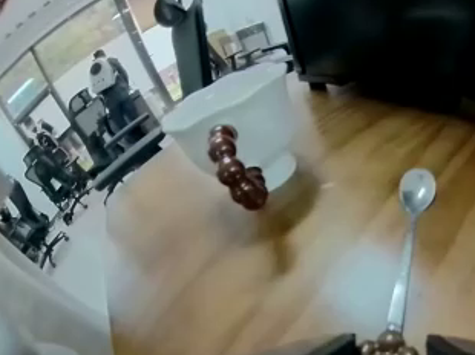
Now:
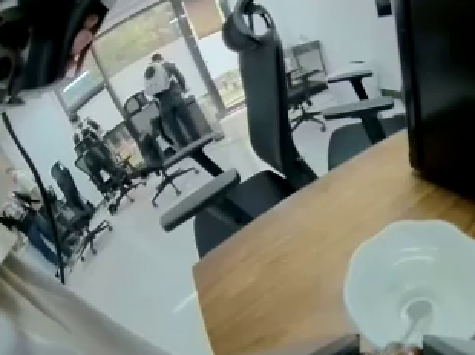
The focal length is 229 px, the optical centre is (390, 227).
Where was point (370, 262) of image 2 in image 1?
[198, 99]
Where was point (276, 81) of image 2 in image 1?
[197, 43]
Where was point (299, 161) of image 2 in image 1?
hidden
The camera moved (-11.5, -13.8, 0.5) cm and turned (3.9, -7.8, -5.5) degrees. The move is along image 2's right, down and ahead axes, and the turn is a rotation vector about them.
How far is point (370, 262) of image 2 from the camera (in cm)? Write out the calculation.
In image 1: (198, 99)
Lens distortion: too large to triangulate
Depth ≈ 16.9 cm
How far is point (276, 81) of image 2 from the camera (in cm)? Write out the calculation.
In image 1: (197, 43)
Lens distortion: too large to triangulate
Depth ≈ 51.1 cm
